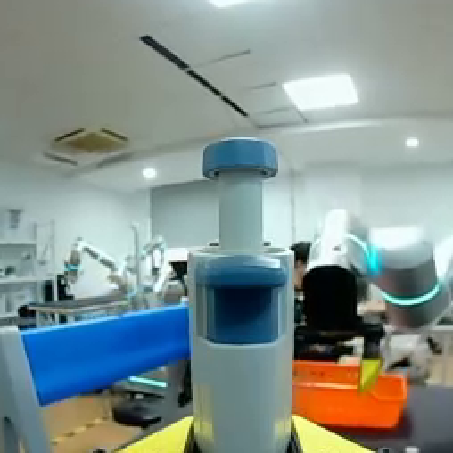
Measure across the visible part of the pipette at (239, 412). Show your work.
True size ≈ 2.6 cm
Endpoints: (192, 414), (290, 411)
Size in pixels = √((290 - 192)² + (414 - 411)²) = 98 px
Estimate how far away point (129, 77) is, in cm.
268.0
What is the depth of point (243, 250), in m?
0.09
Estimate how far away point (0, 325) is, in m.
4.02
